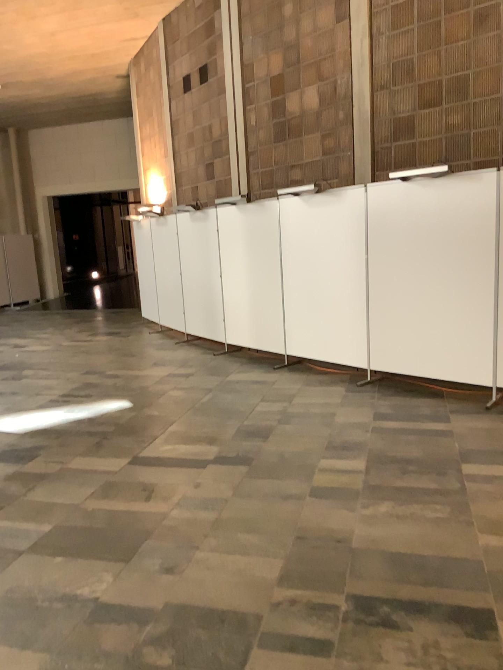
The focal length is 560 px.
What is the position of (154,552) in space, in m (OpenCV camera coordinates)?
(-0.48, 1.14, 2.81)

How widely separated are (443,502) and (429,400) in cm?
186

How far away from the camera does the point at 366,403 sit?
16.2 feet

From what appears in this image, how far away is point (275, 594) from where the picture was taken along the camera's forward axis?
2406 mm

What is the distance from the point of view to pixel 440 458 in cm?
371

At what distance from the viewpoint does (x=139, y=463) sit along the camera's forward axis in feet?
12.9

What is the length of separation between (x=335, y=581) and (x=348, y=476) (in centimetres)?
109

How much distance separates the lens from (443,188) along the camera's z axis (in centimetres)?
484

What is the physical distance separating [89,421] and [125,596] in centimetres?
258

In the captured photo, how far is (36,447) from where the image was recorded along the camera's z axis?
436 cm

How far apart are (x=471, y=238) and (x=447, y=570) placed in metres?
3.06

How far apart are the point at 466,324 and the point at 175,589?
11.5 feet

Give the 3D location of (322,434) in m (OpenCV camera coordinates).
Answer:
(0.55, 0.82, 4.27)

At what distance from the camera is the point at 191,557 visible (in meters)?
2.75

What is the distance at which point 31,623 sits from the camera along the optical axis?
7.67 feet

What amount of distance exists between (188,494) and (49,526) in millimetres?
808

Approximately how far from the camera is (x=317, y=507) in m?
3.17

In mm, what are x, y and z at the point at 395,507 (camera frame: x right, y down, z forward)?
(811, 1007, 3111)
